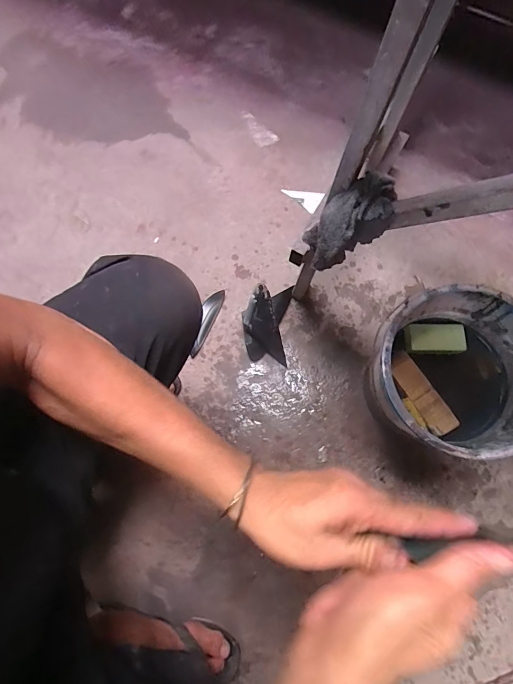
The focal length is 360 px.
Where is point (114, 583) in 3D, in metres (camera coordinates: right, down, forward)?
(-0.263, 0.445, 0.662)

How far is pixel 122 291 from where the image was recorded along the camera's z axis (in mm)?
356

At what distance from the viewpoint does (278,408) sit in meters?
0.751

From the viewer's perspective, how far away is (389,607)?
209 millimetres

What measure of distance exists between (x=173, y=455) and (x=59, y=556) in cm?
20.6

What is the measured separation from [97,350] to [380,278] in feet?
2.281

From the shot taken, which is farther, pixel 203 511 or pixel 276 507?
pixel 203 511

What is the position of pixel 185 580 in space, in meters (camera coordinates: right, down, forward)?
(-0.134, 0.449, 0.674)

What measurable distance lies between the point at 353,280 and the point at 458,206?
0.440 meters

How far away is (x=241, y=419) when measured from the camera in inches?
29.26

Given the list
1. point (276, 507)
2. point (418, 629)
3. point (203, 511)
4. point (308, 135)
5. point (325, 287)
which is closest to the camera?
point (418, 629)

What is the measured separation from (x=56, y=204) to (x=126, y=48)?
0.537 m

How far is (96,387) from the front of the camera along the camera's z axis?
288 millimetres

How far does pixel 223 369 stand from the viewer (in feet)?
2.553

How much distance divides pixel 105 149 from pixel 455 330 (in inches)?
36.78

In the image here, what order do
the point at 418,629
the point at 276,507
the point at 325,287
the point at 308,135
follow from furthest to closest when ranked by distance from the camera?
the point at 308,135 → the point at 325,287 → the point at 276,507 → the point at 418,629

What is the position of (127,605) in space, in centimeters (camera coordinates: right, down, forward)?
(-23.5, 47.9, 65.3)

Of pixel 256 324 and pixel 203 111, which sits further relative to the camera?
pixel 203 111

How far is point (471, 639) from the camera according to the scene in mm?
644

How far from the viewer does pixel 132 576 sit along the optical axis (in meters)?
0.669

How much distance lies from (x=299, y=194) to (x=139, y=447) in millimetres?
778

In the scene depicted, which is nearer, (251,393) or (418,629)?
(418,629)

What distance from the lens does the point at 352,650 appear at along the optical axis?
0.205m
